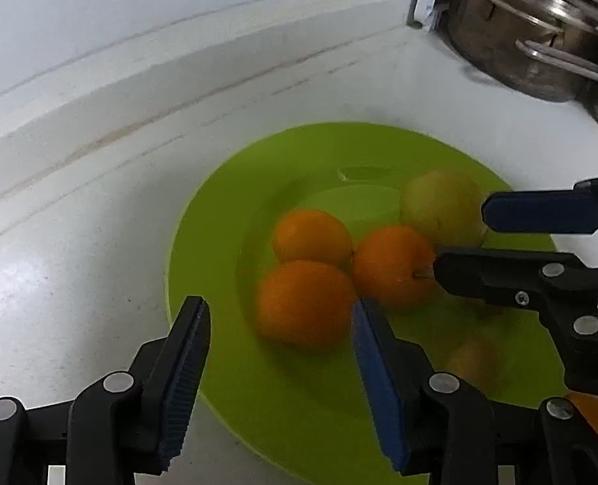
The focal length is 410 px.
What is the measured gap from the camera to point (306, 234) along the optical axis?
0.19 metres

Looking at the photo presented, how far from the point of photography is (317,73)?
13.06 inches

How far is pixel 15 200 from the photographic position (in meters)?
0.22

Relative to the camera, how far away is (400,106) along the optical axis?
0.32 meters

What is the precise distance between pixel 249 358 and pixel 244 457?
0.04 m

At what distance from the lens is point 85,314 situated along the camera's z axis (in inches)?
7.18

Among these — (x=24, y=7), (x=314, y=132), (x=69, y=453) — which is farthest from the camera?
(x=314, y=132)

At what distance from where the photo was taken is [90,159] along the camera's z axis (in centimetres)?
24.3

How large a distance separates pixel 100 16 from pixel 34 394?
8.66 inches

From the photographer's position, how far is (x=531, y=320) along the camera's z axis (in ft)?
0.63

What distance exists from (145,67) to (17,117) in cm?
9.3

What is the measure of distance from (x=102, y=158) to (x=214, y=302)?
142 millimetres

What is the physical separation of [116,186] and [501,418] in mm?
236

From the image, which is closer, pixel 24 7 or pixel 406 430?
pixel 406 430

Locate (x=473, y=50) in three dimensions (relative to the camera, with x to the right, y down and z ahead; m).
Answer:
(0.193, -0.203, 0.374)

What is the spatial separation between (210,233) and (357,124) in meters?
0.13

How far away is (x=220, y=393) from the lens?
0.15 meters

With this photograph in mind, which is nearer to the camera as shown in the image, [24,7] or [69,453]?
[69,453]

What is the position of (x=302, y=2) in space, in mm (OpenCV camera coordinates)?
(5, -211, 312)

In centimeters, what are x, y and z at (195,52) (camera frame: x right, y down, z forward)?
(-7.4, -13.5, 25.9)

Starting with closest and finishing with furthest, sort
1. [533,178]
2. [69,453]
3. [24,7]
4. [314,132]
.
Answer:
[69,453] → [24,7] → [314,132] → [533,178]

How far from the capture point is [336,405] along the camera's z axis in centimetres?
16.3

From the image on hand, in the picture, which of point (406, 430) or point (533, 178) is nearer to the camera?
point (406, 430)
